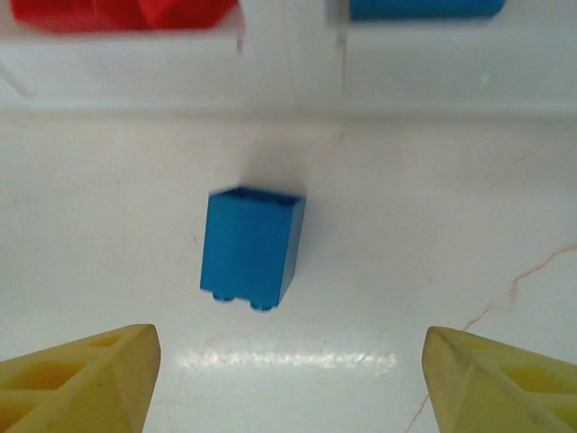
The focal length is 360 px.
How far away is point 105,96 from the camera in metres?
0.126

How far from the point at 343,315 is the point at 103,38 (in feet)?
0.460

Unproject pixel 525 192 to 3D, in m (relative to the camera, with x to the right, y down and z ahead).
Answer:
(0.092, -0.009, 0.136)

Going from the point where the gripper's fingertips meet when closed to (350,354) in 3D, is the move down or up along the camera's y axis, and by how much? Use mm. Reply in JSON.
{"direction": "down", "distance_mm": 30}

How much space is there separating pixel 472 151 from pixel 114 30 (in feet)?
0.445

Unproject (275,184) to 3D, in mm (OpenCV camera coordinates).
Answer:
(-5, -14, 155)

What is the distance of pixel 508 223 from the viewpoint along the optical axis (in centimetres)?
13.9

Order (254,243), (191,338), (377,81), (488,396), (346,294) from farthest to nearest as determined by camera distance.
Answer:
(191,338) > (346,294) > (254,243) > (377,81) > (488,396)

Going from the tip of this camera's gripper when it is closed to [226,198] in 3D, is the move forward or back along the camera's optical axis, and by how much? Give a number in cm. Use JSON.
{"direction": "forward", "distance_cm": 3.5}

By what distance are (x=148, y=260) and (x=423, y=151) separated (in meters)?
0.136

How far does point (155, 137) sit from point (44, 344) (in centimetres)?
13.8

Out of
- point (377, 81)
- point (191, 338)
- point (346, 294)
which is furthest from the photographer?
point (191, 338)

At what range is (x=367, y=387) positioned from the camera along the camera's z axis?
16.4 cm

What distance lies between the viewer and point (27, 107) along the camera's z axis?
138mm

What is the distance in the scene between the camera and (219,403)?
182 mm

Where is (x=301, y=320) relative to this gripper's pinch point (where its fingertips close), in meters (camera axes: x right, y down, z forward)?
(0.005, 0.015, 0.070)

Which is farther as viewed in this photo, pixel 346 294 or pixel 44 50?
pixel 346 294

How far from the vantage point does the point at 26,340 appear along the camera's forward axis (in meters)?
0.201

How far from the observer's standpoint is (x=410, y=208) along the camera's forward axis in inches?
5.72

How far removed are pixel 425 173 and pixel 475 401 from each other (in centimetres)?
9.2

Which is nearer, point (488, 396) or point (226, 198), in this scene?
point (488, 396)

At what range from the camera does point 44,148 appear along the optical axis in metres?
0.175

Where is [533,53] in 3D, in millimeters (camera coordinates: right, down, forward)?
(64, -42, 90)

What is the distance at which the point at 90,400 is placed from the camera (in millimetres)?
64

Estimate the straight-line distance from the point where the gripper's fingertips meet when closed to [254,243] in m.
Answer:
0.043

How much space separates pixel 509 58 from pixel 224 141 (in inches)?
4.22

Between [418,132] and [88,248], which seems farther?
[88,248]
